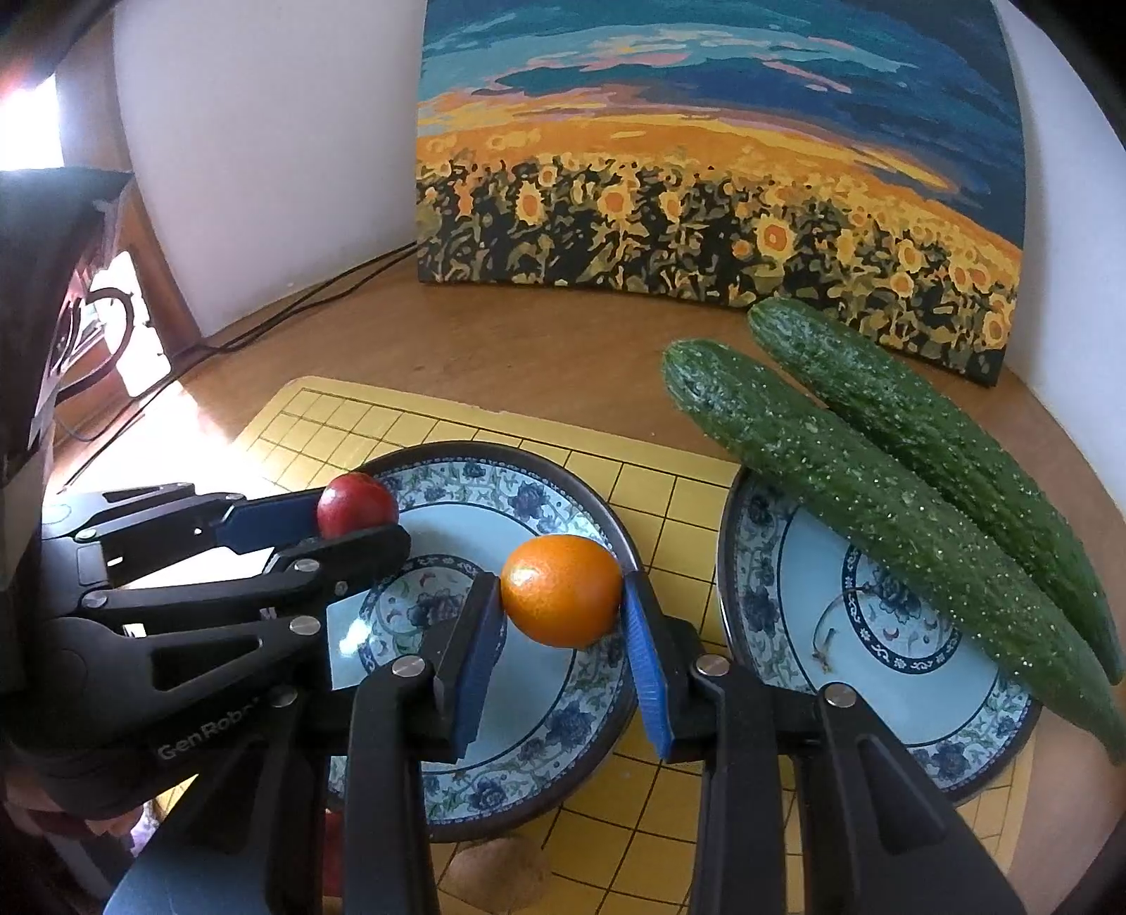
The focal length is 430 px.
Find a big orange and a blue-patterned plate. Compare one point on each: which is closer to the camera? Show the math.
Big orange: pixel (561, 583), depth ≈ 10.7 cm
Blue-patterned plate: pixel (811, 611), depth ≈ 12.9 cm
Compare the depths: 10.7 < 12.9
Closer: big orange
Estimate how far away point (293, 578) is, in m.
0.092
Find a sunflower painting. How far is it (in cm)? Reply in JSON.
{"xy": [834, 153], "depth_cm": 18.5}
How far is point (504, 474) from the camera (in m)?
0.173
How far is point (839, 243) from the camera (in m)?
0.217
